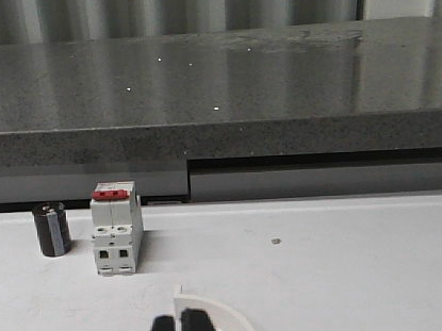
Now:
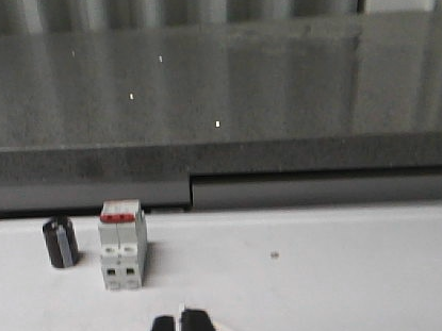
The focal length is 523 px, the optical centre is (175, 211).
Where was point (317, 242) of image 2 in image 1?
[321, 227]
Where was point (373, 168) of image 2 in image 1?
[378, 154]
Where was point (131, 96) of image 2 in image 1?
[128, 88]
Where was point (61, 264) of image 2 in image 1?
[52, 252]
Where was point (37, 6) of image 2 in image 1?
[37, 16]
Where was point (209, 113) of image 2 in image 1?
[207, 100]
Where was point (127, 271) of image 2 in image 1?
[120, 253]
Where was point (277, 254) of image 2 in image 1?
[279, 240]
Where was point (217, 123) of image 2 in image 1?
[216, 108]
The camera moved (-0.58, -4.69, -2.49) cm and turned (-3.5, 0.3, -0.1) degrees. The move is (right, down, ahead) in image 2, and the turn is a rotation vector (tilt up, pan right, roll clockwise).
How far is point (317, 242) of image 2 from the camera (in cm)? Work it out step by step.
In image 1: (321, 227)
Lens distortion: small
Corrected for the turn = (321, 227) rotated by (3.5, -0.3, 0.1) degrees = (318, 195)
Shift in y = 195 - 242 = -47 px
Pixels from centre = 195 - 211 = -16 px
Depth = (focal length * move down - pixels from centre * move ahead) / shift = (523 * (-4.69) - (-16) * (-2.49)) / (-47) = (-2452.87 - 39.84) / (-47) = -2492.71 / (-47) = 53.0 cm
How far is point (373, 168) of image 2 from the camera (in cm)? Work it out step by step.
In image 1: (378, 154)
Lens distortion: small
Corrected for the turn = (378, 154) rotated by (3.5, -0.3, 0.1) degrees = (377, 122)
Shift in y = 122 - 168 = -46 px
Pixels from centre = 122 - 211 = -89 px
Depth = (focal length * move down - pixels from centre * move ahead) / shift = (523 * (-4.69) - (-89) * (-2.49)) / (-46) = (-2452.87 - 221.61) / (-46) = -2674.48 / (-46) = 58.1 cm
